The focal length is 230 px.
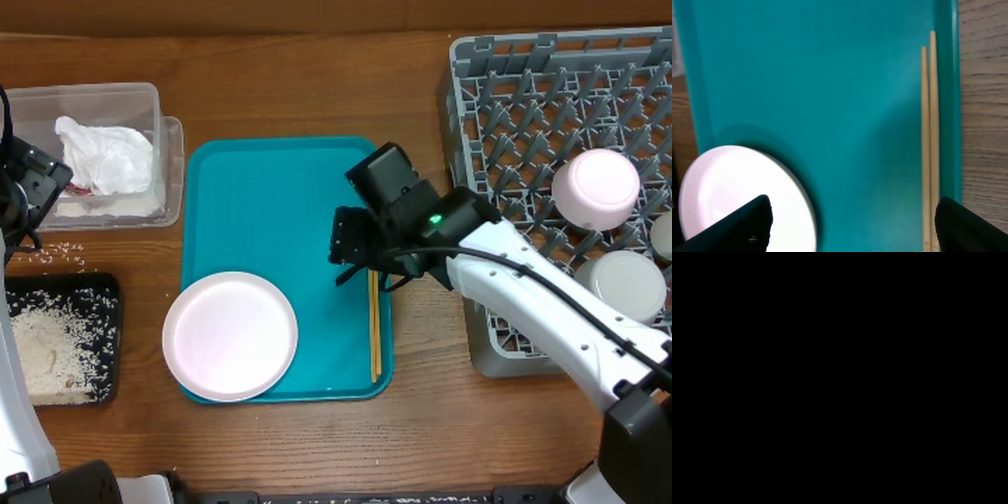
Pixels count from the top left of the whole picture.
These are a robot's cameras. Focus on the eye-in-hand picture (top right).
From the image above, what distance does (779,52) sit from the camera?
0.794ft

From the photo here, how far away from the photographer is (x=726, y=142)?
0.295 meters

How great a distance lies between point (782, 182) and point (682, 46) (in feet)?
0.676

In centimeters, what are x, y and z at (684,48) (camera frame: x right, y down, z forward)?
(-18.7, -9.4, 28.3)

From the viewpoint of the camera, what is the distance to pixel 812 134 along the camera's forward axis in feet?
0.784

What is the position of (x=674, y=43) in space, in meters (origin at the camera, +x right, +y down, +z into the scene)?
(-0.213, -0.107, 0.302)

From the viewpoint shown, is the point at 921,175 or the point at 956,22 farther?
the point at 921,175

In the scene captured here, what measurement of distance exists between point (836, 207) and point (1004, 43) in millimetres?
209

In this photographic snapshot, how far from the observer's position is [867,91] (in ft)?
0.682

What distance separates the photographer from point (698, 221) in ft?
0.988

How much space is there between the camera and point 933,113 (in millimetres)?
182

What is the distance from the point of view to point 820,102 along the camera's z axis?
230 mm

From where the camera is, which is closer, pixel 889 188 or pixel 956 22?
pixel 956 22

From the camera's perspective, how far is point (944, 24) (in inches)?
6.58

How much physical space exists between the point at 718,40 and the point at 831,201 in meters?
0.229

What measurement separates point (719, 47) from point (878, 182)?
0.240 metres

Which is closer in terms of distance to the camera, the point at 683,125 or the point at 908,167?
the point at 908,167
